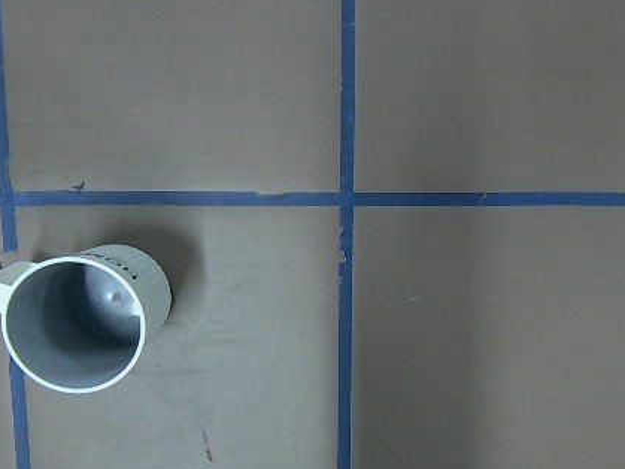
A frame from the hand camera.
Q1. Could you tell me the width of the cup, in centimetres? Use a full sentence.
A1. From the image, the width of the cup is estimated at 11.0 cm.

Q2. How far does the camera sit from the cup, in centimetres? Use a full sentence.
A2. The distance from the camera to the cup comes out to 50.1 cm.

